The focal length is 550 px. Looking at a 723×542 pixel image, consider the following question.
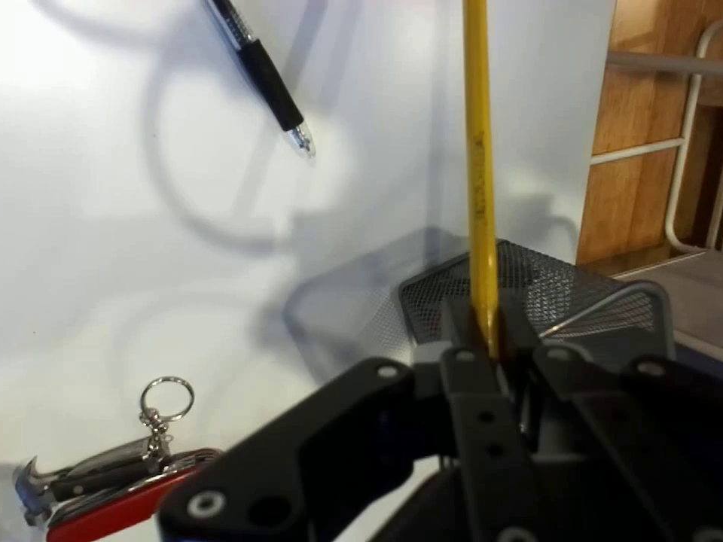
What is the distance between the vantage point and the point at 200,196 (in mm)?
262

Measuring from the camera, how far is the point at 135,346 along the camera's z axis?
0.280 meters

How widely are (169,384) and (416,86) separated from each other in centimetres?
19.8

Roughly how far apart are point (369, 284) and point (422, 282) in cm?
2.9

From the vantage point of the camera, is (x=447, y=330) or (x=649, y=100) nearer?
(x=447, y=330)

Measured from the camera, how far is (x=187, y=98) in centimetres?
24.6

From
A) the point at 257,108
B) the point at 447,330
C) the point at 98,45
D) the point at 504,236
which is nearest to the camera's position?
the point at 447,330

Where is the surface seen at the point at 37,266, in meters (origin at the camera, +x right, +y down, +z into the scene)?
(-0.146, -0.002, 0.254)

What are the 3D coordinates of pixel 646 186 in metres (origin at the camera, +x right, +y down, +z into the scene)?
(0.649, -0.193, 1.236)

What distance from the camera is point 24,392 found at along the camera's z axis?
0.273 m

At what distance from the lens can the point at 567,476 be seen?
91mm

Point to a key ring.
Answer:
[166,400]

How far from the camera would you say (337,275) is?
11.66 inches

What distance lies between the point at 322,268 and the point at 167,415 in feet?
0.376

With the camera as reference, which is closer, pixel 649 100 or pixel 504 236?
pixel 504 236

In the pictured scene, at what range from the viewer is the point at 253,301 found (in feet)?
0.947

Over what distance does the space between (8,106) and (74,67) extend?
31mm

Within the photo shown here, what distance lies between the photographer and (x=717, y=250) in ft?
4.028
